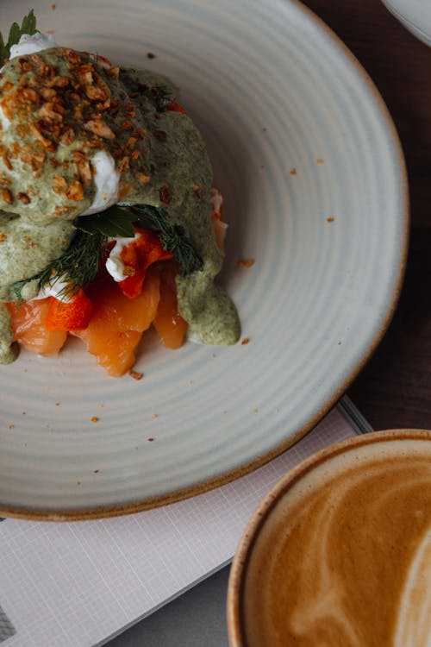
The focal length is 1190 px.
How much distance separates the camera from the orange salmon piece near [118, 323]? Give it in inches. I'd estimate 17.9 inches.
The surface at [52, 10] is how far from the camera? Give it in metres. 0.486 metres, roughly.
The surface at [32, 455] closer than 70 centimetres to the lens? Yes
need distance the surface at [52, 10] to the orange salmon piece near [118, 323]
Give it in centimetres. 13.5 centimetres
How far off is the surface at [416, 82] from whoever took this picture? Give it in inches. Around 19.9 inches.
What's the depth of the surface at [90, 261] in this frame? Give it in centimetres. Around 43.6 centimetres.
